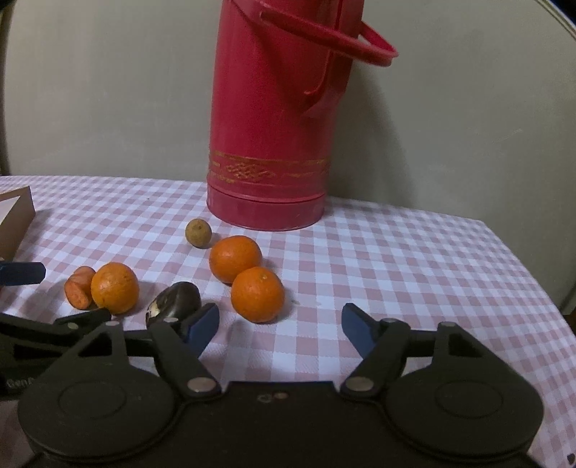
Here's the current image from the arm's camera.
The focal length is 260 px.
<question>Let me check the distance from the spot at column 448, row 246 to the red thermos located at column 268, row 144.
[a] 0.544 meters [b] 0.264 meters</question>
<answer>b</answer>
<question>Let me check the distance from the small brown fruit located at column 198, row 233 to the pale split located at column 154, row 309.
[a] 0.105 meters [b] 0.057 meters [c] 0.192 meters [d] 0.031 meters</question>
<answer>a</answer>
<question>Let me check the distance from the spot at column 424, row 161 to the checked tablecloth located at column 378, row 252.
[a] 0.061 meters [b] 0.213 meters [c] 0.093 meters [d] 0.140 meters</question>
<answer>b</answer>
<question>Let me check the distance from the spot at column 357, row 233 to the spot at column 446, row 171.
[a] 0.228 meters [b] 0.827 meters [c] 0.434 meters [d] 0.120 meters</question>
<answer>a</answer>
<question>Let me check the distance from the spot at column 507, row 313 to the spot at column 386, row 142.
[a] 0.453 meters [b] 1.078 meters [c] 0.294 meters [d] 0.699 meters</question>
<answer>c</answer>
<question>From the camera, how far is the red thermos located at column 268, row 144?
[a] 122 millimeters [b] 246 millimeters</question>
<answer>b</answer>
